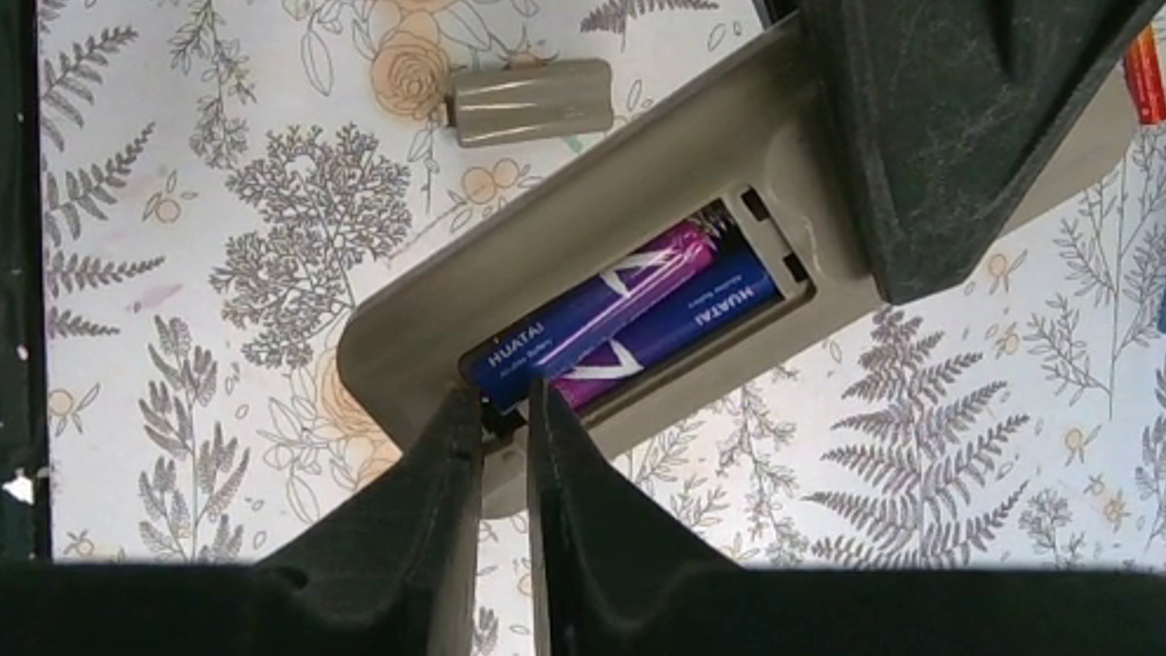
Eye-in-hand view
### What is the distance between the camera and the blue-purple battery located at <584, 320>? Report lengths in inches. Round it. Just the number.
6

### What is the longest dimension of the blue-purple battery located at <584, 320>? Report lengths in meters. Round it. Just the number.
0.05

